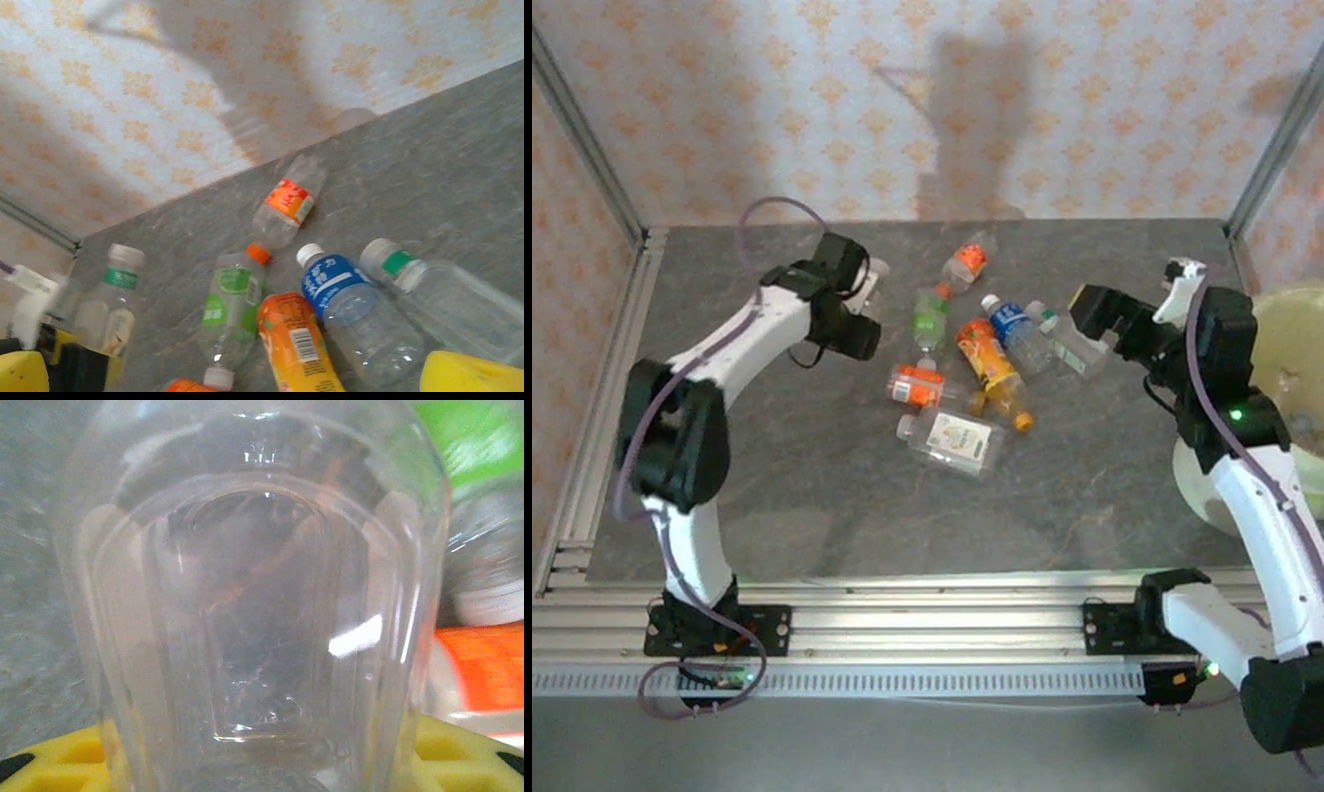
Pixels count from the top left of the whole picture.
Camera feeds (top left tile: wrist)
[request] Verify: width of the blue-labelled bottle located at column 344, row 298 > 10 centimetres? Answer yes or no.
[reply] no
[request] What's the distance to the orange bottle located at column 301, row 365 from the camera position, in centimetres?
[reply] about 34.3 centimetres
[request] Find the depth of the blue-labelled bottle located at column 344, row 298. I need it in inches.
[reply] about 13.8 inches
